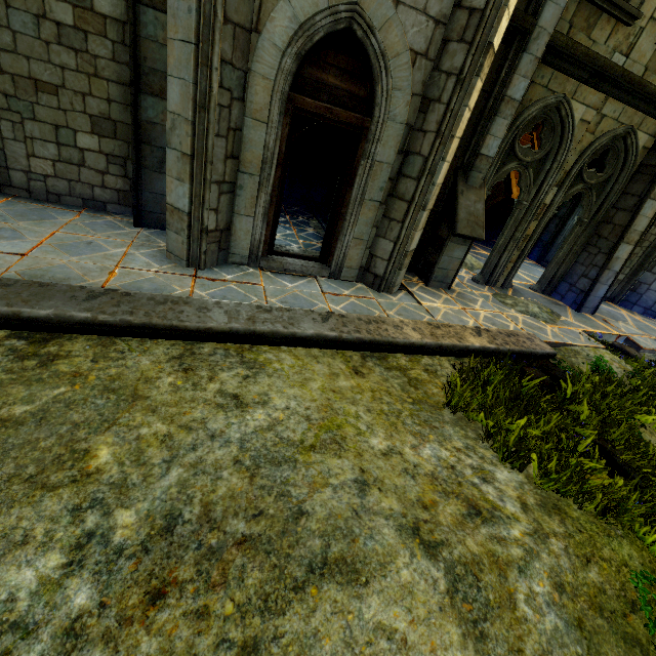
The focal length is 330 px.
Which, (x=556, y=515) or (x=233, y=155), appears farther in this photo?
(x=233, y=155)

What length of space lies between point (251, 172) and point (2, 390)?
13.8ft

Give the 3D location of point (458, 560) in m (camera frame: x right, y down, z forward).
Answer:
(0.89, 1.58, 2.23)

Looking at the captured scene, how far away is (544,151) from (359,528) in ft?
28.8

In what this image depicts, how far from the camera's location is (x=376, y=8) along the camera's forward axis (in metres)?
4.52

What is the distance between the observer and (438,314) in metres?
6.55

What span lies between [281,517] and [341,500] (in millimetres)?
467

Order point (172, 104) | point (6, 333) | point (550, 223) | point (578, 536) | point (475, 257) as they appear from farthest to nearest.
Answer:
point (550, 223)
point (475, 257)
point (172, 104)
point (6, 333)
point (578, 536)

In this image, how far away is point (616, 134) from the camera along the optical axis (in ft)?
24.5

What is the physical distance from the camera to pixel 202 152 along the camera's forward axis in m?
4.63

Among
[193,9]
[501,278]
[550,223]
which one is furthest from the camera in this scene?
[550,223]

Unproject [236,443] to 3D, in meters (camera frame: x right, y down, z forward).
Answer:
(-0.82, 1.03, 2.93)

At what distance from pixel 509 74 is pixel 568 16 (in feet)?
4.57

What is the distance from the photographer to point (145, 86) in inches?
215

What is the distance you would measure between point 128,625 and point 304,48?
6.29 metres

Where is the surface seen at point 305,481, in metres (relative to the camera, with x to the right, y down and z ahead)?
(-0.18, 1.24, 2.66)

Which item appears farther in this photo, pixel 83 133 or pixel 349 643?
pixel 83 133

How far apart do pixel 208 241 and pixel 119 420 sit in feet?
11.0

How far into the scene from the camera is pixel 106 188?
6.50m

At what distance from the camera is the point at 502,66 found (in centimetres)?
612

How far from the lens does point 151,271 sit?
510cm

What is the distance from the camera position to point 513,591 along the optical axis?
2199 mm

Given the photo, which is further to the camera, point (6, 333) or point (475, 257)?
point (475, 257)
